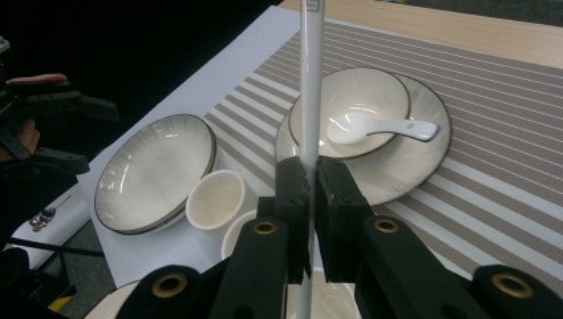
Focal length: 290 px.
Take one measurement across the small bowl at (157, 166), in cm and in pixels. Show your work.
Actual span ≈ 17.8 cm
Opposite edges: (118, 231), (191, 116)
Apparent span = √((191 - 118)² + (231 - 116)²) = 136 px
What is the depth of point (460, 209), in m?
0.258
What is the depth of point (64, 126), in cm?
33.3
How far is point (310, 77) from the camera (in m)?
0.090
